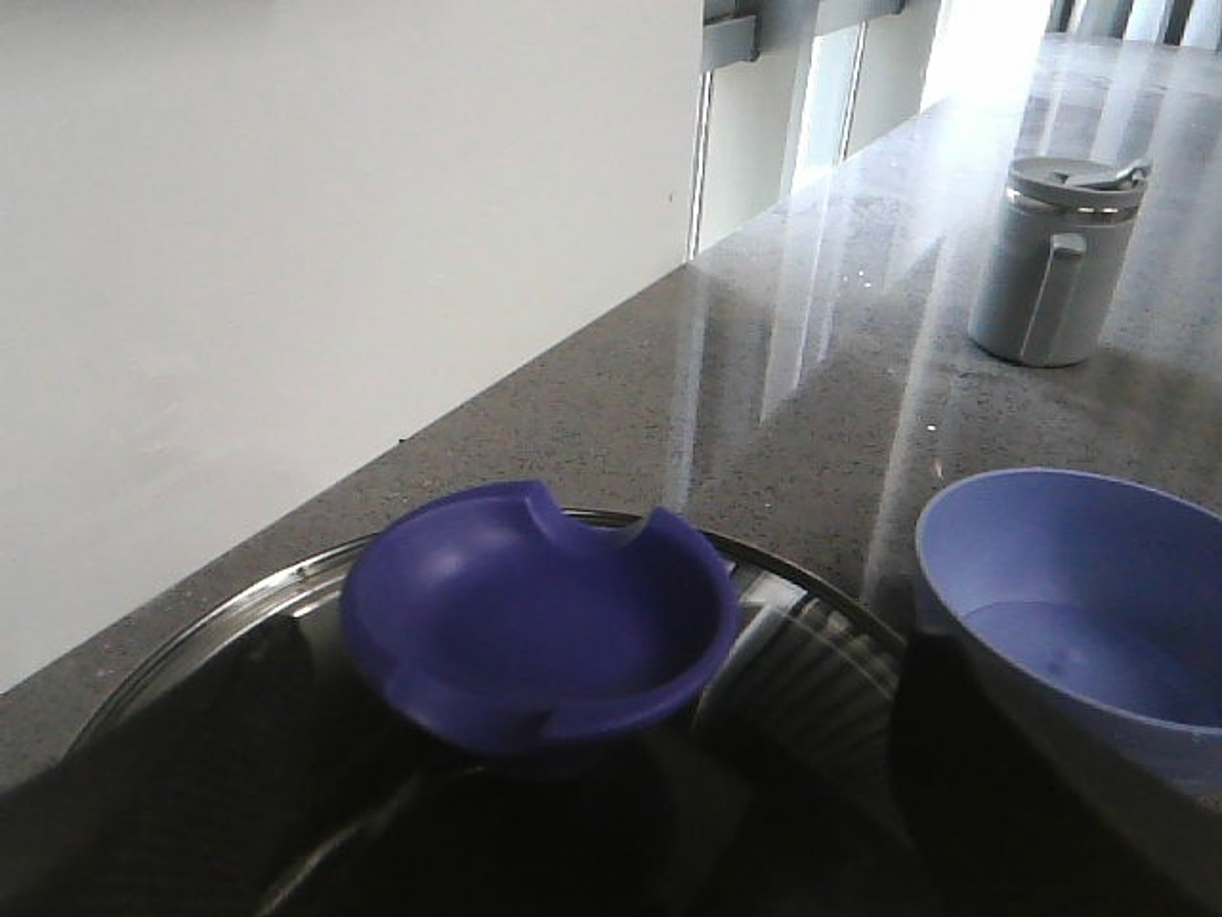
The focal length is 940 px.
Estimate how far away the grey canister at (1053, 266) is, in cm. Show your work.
Physical span ≈ 14.2 cm
Edges: (1027, 365), (1082, 160)
Span in the image = √((1082 - 1027)² + (365 - 160)²) = 212 px
Distance from the camera = focal length · physical span / span in the image = 940 · 14.2 / 212 = 63.0 cm
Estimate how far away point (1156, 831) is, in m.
0.072
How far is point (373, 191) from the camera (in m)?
0.442
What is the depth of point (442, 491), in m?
0.484
